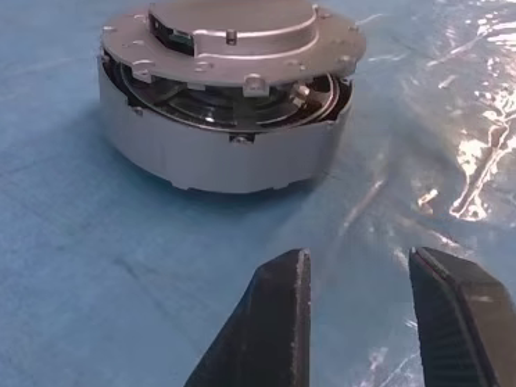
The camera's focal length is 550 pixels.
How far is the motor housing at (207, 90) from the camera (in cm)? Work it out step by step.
Real size ~ 8.7 cm
Endpoints: (100, 90), (351, 90)
Size in the image = 351 - 100 = 251 px
Depth = focal length * real size / size in the image = 550 * 8.7 / 251 = 19.1 cm
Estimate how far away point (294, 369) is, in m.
0.068
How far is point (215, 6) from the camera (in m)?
0.190
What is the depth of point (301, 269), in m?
0.089
